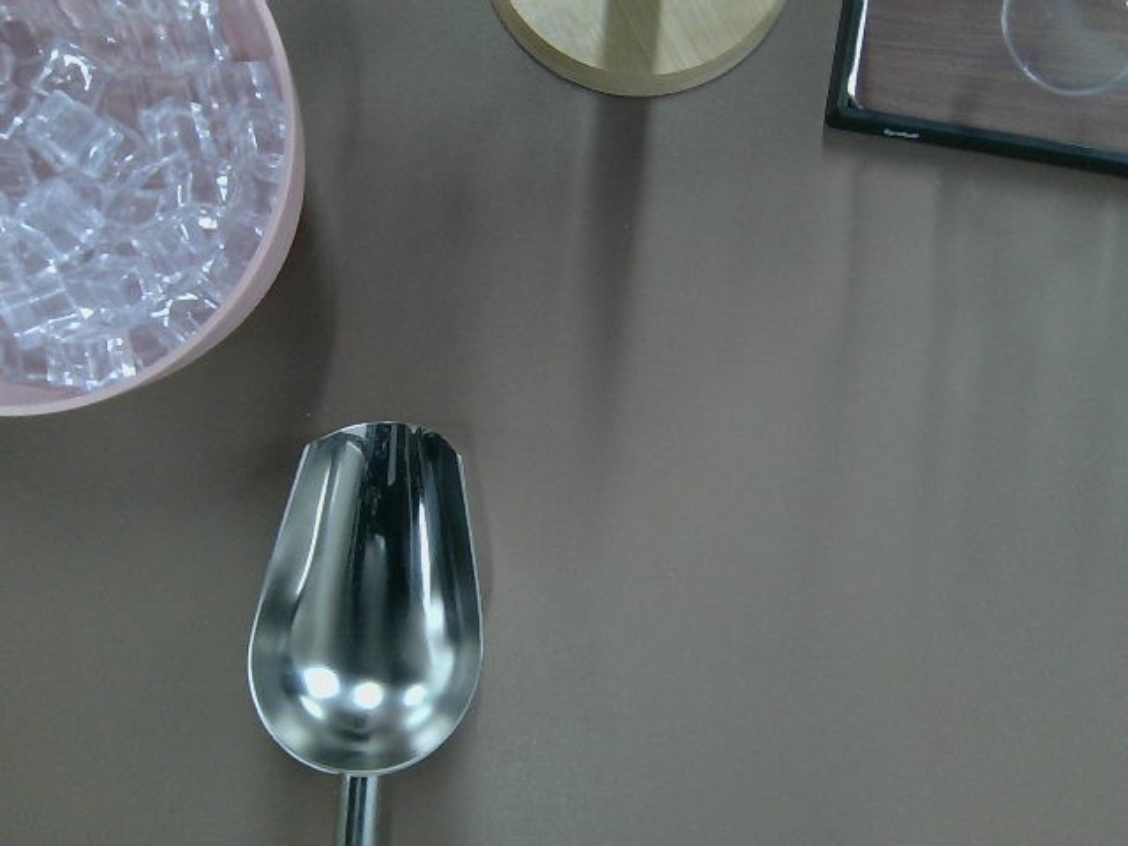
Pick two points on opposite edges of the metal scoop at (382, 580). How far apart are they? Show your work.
Real size ~ 14.9 cm
Edges: (335, 772), (420, 430)
Size in pixels = sqrt((420 - 335)**2 + (772 - 430)**2) = 352 px
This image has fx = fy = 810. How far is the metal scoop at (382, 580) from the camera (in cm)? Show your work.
Depth = focal length * real size / size in pixels = 810 * 14.9 / 352 = 34.3 cm
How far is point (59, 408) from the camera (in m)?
0.289
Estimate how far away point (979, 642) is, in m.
0.390
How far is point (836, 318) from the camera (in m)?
0.388
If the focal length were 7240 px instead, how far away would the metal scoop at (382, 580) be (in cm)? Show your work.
Depth = focal length * real size / size in pixels = 7240 * 14.9 / 352 = 306.5 cm
